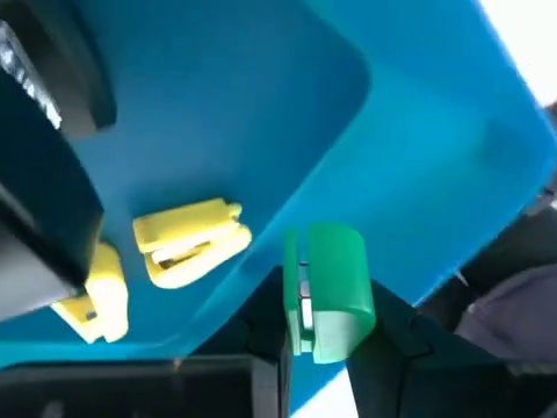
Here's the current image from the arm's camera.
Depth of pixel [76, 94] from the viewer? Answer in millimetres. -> 87
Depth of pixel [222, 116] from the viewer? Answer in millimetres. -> 127
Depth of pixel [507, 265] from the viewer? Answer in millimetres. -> 452
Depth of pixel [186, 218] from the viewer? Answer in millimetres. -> 137
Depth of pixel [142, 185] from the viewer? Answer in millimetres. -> 131
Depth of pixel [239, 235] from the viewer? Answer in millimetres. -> 141
